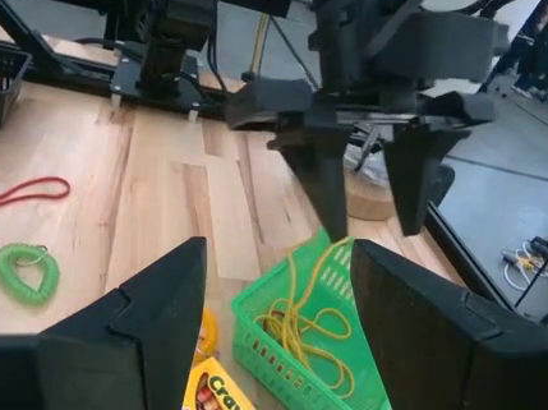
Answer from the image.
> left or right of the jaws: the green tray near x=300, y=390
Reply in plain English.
That's right.
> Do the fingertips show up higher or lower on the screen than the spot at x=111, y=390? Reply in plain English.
The fingertips are higher in the image.
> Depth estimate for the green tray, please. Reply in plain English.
Estimated at 26 cm.
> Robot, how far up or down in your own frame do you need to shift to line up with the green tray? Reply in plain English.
It's 16 cm down.
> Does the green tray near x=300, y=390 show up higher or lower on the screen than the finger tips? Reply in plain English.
In the photo, the green tray near x=300, y=390 appears lower than the finger tips.
